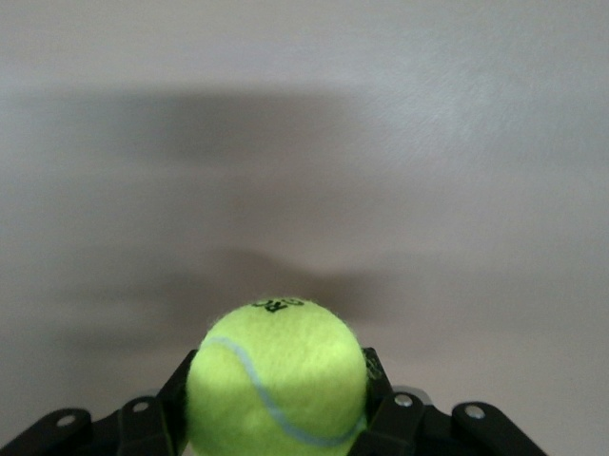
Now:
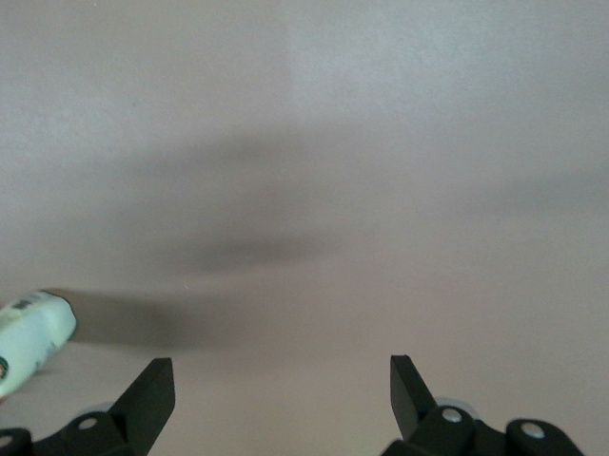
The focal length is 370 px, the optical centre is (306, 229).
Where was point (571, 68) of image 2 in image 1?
[510, 342]
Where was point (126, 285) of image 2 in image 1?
out of view
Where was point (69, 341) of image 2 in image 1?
out of view
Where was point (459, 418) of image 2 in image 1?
on the gripper
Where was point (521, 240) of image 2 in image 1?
out of view
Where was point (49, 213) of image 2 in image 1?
out of view
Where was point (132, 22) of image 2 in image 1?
out of view
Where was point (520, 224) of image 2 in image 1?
out of view
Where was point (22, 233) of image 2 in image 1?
out of view
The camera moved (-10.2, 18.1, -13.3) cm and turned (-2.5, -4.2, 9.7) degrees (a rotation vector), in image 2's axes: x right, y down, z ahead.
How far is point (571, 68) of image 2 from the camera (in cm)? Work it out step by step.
Match in image 1: (510, 342)
Lens distortion: small
Corrected for the turn = (510, 342) rotated by (2.5, 4.2, -9.7) degrees = (560, 290)
Parallax in y = 290 − 68 = 222 px
Pixels from centre = 290 − 229 = 61 px
Depth = (focal length × move down − pixels from centre × move ahead) ÷ parallax = (370 × 18.1 − 61 × (-13.3)) ÷ 222 = (6697 − (-811.3)) ÷ 222 = 7508.3 ÷ 222 = 33.8 cm
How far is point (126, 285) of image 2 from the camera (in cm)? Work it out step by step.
Match in image 1: out of view, so can't triangulate
Depth by eye ≈ 42.8 cm
